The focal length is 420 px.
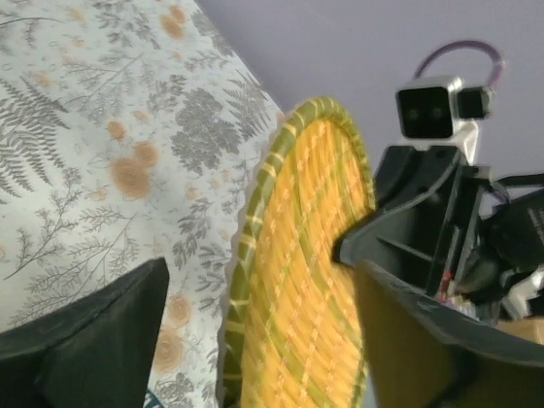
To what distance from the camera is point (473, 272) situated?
0.318m

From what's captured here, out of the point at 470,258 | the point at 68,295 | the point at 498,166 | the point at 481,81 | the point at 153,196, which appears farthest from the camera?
the point at 498,166

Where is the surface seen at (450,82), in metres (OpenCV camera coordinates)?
(0.124, -0.085, 0.294)

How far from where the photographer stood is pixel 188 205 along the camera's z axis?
1.543ft

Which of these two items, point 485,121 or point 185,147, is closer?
point 185,147

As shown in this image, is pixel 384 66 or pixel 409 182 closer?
pixel 409 182

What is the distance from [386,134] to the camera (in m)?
0.743

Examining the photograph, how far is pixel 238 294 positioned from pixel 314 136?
8.2 centimetres

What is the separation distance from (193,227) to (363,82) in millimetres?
410

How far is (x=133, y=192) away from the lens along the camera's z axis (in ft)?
1.368

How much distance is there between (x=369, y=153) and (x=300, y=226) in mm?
619

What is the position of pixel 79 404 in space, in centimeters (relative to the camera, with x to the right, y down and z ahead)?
(-3.2, 3.3, 6.7)

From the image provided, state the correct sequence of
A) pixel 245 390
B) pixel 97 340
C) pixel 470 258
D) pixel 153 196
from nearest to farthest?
pixel 97 340 < pixel 245 390 < pixel 470 258 < pixel 153 196

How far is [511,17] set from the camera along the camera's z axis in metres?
0.600

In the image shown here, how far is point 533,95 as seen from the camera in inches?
25.51

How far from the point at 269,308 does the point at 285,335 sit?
0.065 feet

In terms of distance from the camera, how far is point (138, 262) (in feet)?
1.271

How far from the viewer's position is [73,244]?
0.347 m

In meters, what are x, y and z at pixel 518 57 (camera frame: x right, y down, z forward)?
(0.363, -0.216, 0.625)

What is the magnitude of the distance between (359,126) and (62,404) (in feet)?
2.398

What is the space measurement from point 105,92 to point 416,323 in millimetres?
439

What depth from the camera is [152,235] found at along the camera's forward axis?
16.26 inches

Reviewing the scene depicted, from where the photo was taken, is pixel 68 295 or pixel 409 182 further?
pixel 68 295
